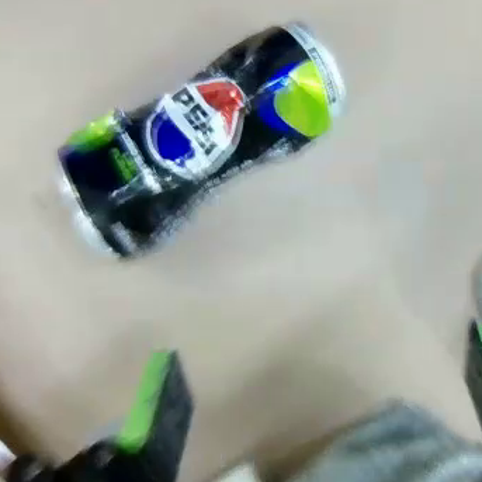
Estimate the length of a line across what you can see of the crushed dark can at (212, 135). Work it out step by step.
Physical span: about 13.0 cm
Edge pixels: (73, 211), (336, 68)
Apparent span = sqrt((336 - 73)^2 + (211 - 68)^2) = 299 px
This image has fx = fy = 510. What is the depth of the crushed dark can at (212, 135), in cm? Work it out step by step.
Distance = focal length * physical span / apparent span = 510 * 13.0 / 299 = 22.2 cm
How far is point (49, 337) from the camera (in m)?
0.237
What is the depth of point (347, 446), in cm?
23.6
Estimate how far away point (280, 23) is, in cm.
27.4
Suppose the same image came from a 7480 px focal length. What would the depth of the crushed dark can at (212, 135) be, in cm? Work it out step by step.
Distance = focal length * physical span / apparent span = 7480 * 13.0 / 299 = 325.2 cm
